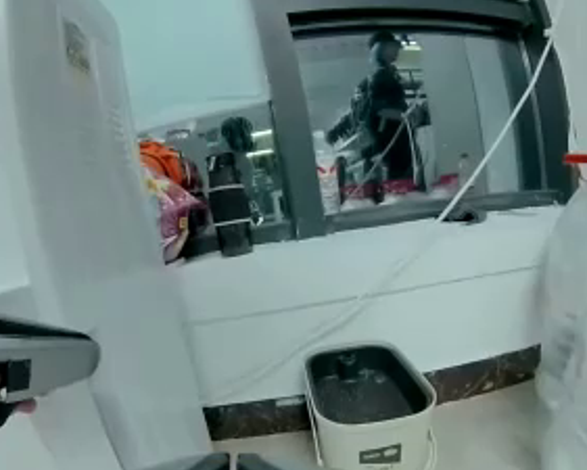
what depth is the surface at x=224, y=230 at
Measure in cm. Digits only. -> 73.8
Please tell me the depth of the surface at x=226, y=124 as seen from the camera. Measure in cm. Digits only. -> 89.5
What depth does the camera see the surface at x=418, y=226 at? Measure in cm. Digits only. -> 78.8
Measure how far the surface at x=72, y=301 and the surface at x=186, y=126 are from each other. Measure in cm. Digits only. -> 76.7
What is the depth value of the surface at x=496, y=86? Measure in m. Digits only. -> 1.111
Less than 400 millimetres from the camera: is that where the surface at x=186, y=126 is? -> no
